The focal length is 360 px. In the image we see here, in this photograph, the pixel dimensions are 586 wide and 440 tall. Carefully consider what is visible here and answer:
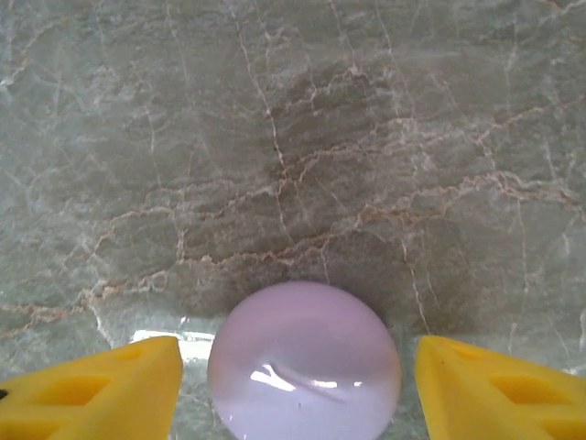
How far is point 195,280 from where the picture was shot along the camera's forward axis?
0.101 m

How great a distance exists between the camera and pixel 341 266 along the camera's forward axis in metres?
0.097

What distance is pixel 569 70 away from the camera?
8.0cm

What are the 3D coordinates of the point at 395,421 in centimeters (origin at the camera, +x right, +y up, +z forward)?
(3.0, -6.3, 10.9)

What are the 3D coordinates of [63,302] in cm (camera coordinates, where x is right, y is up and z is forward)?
(-7.0, -2.6, 10.7)

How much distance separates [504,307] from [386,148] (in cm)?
5.4

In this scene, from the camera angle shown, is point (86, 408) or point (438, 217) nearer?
point (86, 408)

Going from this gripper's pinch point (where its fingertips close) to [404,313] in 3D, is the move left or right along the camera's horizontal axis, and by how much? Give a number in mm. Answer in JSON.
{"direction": "right", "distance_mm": 29}

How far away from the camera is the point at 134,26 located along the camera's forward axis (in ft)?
0.276

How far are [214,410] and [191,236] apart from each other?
59 mm

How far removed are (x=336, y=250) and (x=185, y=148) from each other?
0.155 feet

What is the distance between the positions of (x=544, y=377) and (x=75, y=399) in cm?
9.3

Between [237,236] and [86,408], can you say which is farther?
[237,236]

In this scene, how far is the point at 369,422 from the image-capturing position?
8.5 centimetres

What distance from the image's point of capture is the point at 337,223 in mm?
93

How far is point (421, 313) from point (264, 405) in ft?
0.158

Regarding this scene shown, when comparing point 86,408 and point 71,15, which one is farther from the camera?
point 71,15

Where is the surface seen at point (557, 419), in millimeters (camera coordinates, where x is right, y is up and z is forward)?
(42, -32, 57)

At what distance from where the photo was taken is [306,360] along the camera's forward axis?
0.081 meters

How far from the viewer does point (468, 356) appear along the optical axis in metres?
0.078

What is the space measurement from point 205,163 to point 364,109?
0.042m

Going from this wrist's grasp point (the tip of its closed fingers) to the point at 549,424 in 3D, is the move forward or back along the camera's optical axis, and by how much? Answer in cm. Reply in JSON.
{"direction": "back", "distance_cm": 3.7}

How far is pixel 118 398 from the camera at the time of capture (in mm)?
63

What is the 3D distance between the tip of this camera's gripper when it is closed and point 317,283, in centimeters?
1.9

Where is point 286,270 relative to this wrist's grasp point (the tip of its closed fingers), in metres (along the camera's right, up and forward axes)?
(-0.003, 0.020, 0.005)
